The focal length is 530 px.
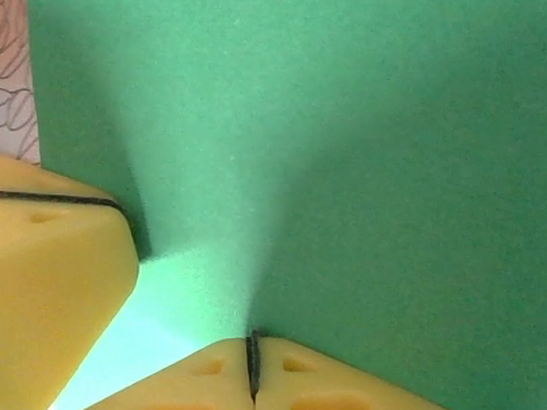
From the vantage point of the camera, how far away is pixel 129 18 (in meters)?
0.079

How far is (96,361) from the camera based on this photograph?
11.8 centimetres

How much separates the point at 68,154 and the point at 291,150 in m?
0.046

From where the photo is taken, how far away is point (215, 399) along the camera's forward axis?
0.234ft

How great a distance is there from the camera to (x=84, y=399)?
12.7 centimetres

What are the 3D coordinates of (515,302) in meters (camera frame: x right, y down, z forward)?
(0.031, 0.012, 0.070)

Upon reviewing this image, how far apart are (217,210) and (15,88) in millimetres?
47

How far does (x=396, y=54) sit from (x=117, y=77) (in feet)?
0.149

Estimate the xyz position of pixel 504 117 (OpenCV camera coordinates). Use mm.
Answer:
(27, -10, 62)

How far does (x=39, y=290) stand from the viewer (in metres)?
0.075

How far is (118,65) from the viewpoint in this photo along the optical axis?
8.3 centimetres

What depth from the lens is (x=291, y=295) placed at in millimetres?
86

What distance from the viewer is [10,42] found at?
92 mm

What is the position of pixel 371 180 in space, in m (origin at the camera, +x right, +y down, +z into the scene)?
(0.013, -0.003, 0.072)

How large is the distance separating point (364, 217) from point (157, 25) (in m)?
0.042

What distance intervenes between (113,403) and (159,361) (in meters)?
0.039

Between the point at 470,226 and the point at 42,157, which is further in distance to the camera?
the point at 42,157

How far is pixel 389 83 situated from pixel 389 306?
0.032 metres

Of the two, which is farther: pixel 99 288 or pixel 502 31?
pixel 99 288

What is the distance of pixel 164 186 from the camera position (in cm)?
8.9
